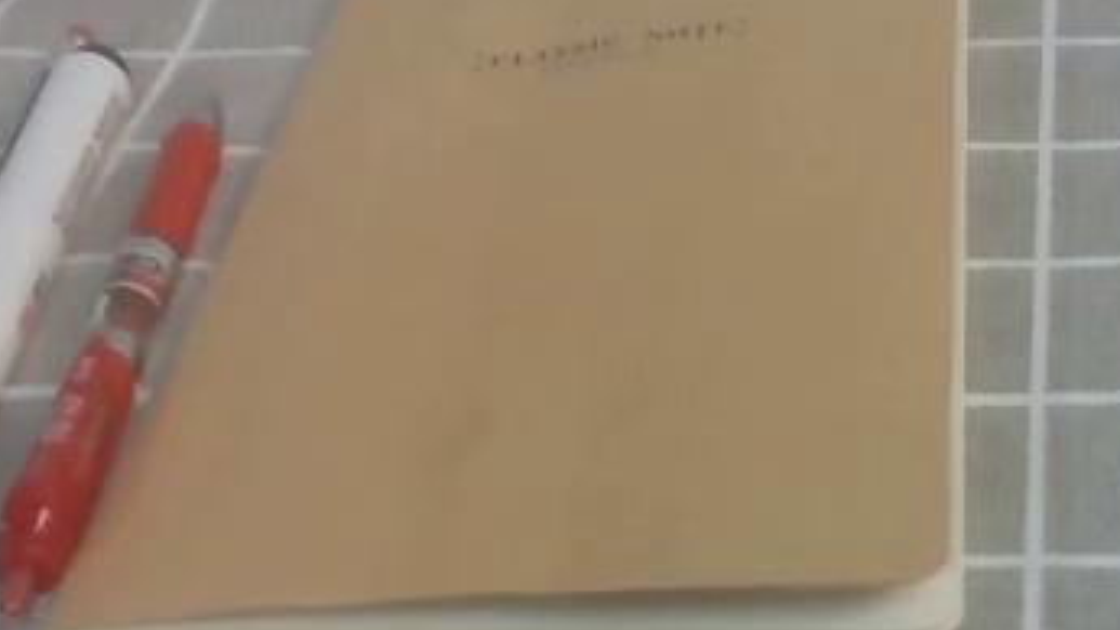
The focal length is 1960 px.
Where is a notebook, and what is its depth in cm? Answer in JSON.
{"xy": [602, 284], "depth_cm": 33.7}
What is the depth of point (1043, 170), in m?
0.367
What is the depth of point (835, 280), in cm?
33.0
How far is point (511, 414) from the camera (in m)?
0.317
